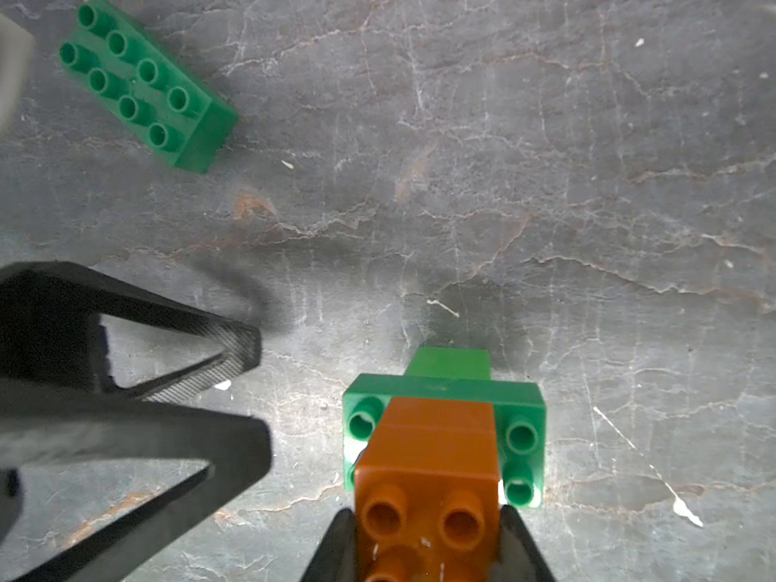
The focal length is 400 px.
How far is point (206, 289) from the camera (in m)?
0.191
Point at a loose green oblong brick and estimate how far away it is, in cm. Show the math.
Pixel: (146, 85)
Opposite edges: (117, 117), (169, 57)
Apparent size = √((169 − 117)² + (117 − 57)²) = 79 px
Real size ≈ 3.1 cm
Depth = focal length × real size ÷ apparent size = 400 × 3.1 ÷ 79 = 15.7 cm
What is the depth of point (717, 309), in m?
0.161
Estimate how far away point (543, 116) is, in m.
0.161
